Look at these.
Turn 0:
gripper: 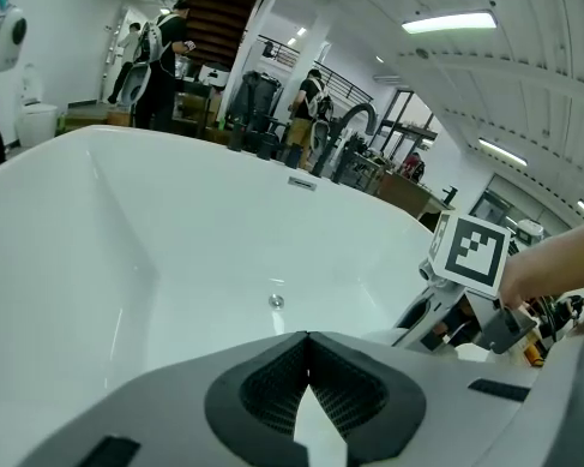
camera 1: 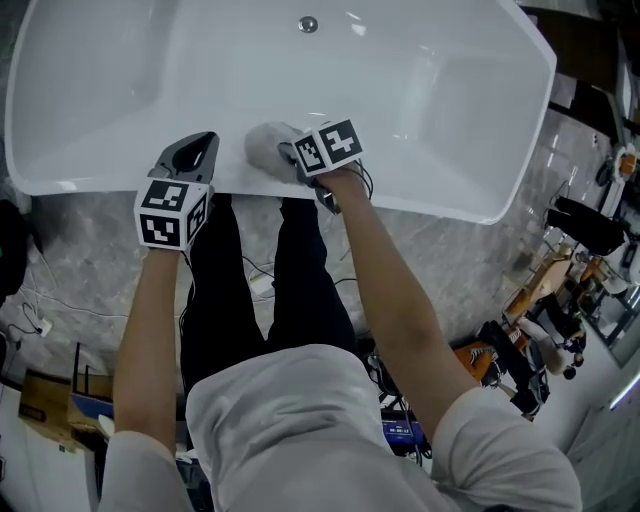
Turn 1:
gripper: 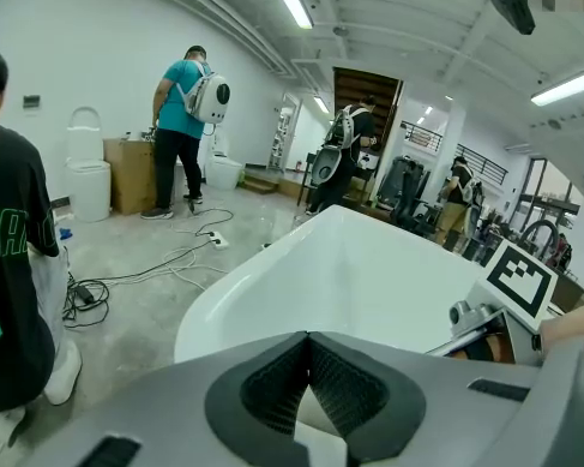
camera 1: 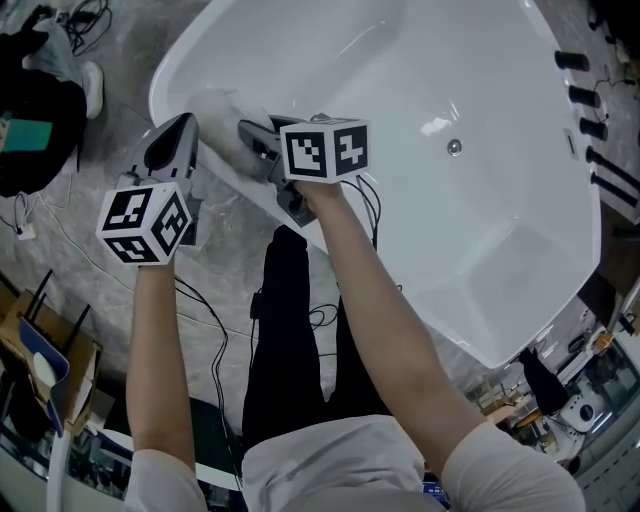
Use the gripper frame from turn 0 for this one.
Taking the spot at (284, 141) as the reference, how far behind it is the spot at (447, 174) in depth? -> 1.56 m
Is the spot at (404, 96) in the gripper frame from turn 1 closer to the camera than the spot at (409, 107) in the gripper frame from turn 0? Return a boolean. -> true
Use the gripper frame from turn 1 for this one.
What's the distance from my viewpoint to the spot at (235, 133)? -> 2.98 m
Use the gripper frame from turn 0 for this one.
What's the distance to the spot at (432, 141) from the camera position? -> 4.76 m
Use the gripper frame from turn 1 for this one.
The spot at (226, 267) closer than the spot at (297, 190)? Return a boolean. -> true
